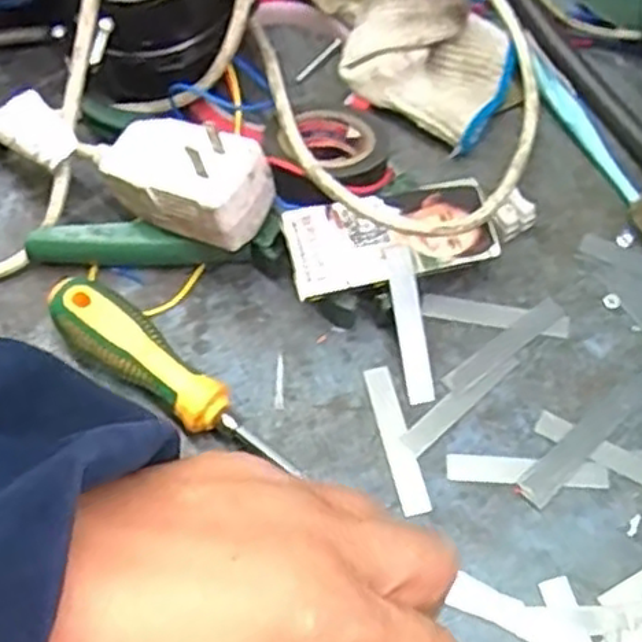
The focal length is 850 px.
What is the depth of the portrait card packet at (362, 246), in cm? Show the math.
Opposite edges: (292, 272), (495, 228)
Actual span ≈ 8.8 cm
Span in pixels = √((495 - 292)² + (272 - 228)²) = 208 px
Distance = focal length × actual span / span in pixels = 850 × 8.8 / 208 = 36.0 cm
